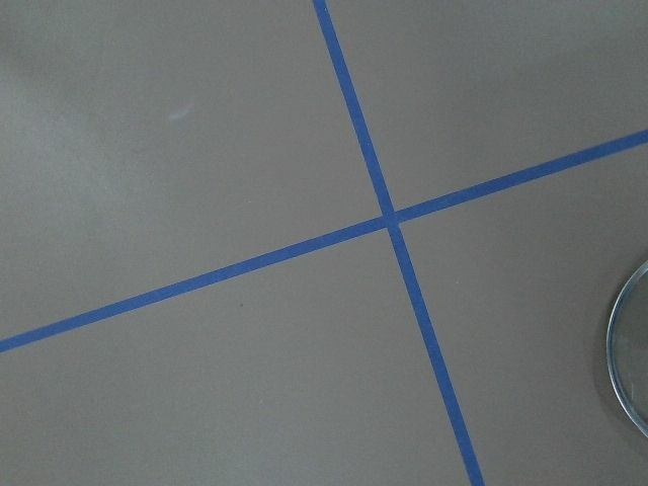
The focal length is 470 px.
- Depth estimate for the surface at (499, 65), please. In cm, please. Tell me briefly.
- Depth: 37.9 cm.
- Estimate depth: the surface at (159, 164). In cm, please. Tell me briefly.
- Estimated at 40.7 cm.
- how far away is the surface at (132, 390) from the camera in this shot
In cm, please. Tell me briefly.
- Estimated at 40.3 cm.
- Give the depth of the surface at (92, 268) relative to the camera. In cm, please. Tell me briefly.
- The depth is 41.1 cm.
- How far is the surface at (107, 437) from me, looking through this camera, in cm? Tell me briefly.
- Looks like 40.4 cm.
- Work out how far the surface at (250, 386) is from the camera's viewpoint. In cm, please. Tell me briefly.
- The camera is 39.2 cm from the surface at (250, 386).
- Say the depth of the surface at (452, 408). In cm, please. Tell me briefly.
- Close to 37.3 cm.
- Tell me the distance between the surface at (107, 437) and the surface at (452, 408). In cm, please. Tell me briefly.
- approx 29.2 cm
